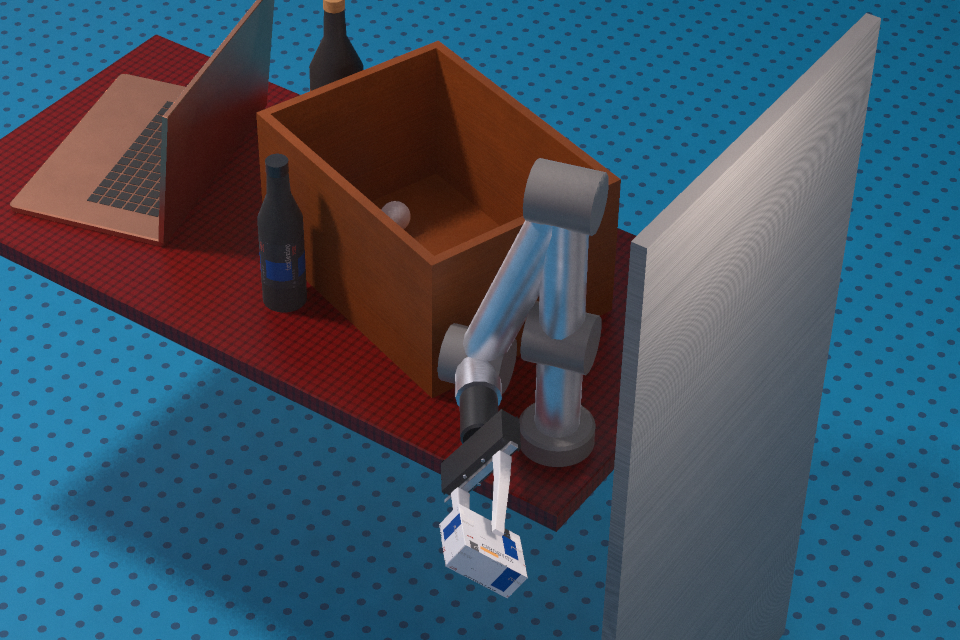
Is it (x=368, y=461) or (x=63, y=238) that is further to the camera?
(x=368, y=461)

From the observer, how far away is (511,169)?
9.654ft

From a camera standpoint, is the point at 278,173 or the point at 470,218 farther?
the point at 470,218

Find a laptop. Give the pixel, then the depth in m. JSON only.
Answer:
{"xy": [127, 136], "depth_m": 3.167}

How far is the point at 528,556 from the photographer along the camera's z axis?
343.7 centimetres

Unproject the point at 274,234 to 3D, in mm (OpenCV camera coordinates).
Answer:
(-269, -112, 2798)

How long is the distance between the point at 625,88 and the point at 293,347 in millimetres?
1785

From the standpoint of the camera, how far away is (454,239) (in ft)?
9.858

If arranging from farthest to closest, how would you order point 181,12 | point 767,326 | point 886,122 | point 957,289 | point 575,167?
point 181,12 → point 886,122 → point 957,289 → point 767,326 → point 575,167

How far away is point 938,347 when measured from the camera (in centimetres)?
383.8

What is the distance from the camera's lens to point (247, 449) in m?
3.616

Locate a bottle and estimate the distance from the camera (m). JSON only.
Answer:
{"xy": [281, 241], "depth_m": 2.806}

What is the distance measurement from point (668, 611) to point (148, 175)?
982 mm

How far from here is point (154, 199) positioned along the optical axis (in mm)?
3050

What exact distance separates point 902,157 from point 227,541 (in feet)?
5.396

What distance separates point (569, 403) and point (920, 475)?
116.4cm

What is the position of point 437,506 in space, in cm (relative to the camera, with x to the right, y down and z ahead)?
(-7.0, 30.6, 351.9)

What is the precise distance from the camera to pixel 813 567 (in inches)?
134.89

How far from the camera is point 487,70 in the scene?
449.3 centimetres
